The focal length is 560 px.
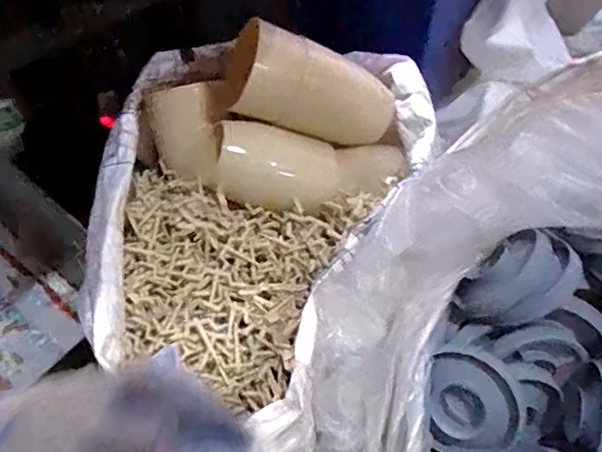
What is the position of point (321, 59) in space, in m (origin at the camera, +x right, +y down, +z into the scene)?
(0.032, -0.262, 0.884)

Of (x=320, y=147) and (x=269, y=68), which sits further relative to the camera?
(x=320, y=147)

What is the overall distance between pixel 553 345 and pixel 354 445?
10.73 inches

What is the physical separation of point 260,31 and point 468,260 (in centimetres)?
43.3

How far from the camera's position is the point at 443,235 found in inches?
26.73

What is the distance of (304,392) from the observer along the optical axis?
648 mm

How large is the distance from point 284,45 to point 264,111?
0.102m

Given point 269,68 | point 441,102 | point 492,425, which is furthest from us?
point 441,102

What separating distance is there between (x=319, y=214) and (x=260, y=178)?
114 mm

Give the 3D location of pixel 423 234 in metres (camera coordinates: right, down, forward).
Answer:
(0.149, 0.010, 0.682)

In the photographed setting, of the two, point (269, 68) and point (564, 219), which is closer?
point (564, 219)

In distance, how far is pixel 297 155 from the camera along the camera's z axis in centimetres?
90.8

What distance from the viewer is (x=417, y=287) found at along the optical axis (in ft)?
2.264

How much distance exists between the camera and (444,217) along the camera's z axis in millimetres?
674

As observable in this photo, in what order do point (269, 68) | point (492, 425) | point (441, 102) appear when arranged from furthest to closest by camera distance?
1. point (441, 102)
2. point (269, 68)
3. point (492, 425)

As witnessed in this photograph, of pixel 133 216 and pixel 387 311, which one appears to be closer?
pixel 387 311

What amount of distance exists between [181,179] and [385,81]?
1.263ft

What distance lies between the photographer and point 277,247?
82.5 cm

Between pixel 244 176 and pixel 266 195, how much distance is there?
0.158 feet

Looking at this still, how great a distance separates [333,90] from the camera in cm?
89.4

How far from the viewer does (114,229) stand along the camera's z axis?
0.692m

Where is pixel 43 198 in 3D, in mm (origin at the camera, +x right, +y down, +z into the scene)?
(-495, -52, 1078)

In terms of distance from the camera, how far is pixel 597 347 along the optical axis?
695 mm
